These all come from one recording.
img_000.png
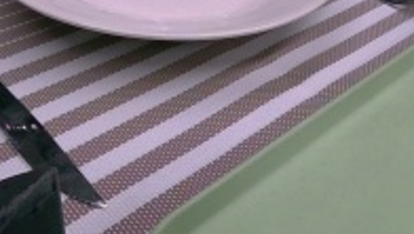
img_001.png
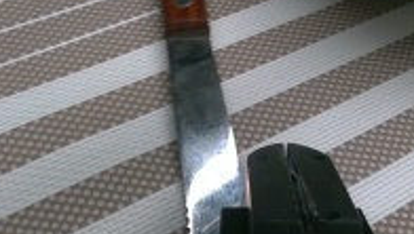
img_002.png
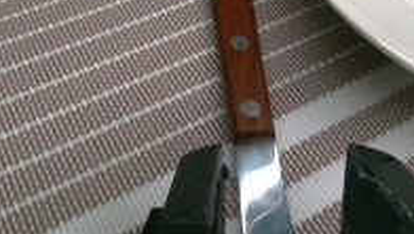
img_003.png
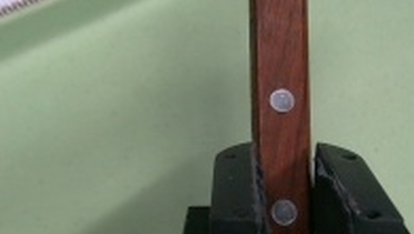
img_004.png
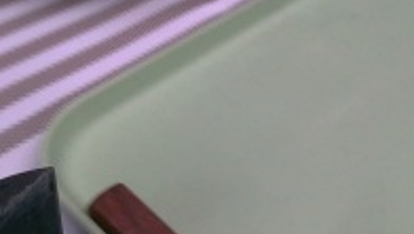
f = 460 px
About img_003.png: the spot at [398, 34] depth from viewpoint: 18.7cm
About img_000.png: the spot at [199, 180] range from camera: 19.8cm
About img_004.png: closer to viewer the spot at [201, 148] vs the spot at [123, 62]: the spot at [201, 148]
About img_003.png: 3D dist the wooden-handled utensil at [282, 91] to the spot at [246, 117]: 5.9cm
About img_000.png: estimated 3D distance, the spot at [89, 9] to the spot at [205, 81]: 6.7cm
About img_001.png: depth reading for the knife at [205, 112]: 12.3cm
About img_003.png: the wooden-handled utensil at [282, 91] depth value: 9.5cm
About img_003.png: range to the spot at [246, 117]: 15.4cm
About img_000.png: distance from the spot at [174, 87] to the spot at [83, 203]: 8.2cm
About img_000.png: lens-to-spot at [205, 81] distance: 24.7cm
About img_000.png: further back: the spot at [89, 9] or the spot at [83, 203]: the spot at [89, 9]
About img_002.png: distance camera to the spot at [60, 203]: 13.4cm
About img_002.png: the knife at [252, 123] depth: 14.1cm
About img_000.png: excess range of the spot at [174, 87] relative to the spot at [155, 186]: 4.7cm
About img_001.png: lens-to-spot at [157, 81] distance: 13.2cm
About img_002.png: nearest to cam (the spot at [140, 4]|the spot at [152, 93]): the spot at [152, 93]
